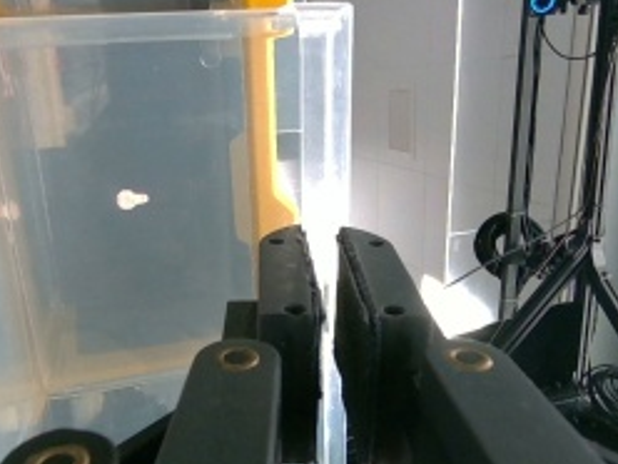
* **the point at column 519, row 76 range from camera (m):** 1.6
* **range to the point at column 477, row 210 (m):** 2.1
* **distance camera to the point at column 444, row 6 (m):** 2.0
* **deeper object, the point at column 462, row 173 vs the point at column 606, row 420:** point at column 462, row 173
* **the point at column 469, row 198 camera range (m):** 2.1
